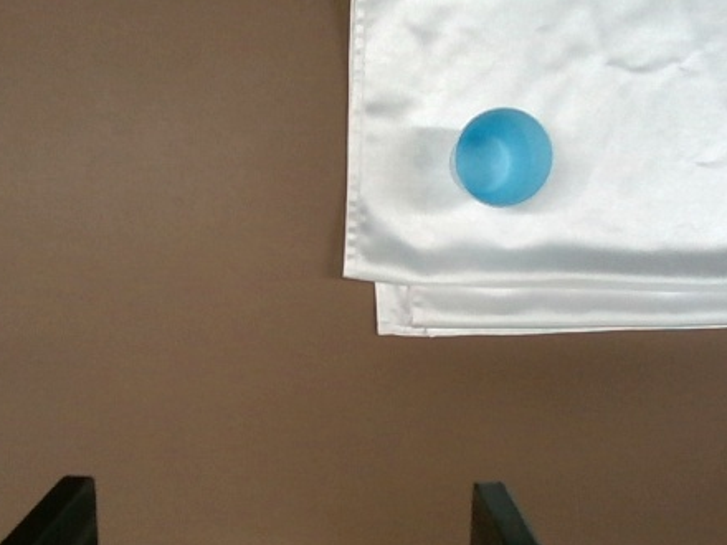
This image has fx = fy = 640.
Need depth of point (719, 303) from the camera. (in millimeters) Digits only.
588

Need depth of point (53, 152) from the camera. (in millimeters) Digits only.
566

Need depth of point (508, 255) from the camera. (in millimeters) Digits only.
578

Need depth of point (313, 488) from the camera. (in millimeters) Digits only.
603

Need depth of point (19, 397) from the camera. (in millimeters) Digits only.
586

